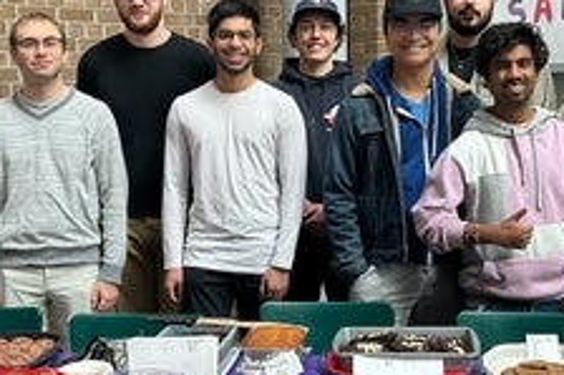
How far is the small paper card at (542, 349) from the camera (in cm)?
264.1
